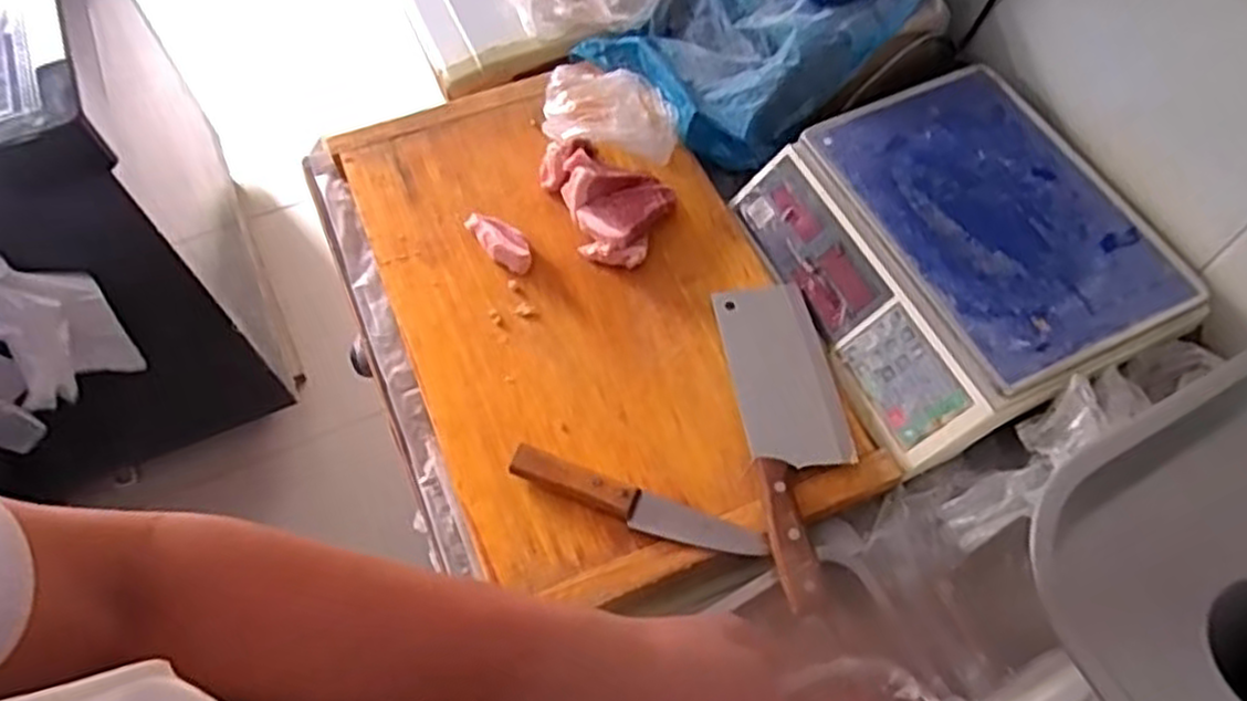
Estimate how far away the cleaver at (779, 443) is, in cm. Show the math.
Edge pixels: (746, 288), (821, 605)
True size ≈ 28.5 cm
Size in the image = √((821 − 746)² + (605 − 288)²) = 326 px
Focal length ≈ 820 px
Distance = focal length × true size / size in the image = 820 × 28.5 / 326 = 71.7 cm
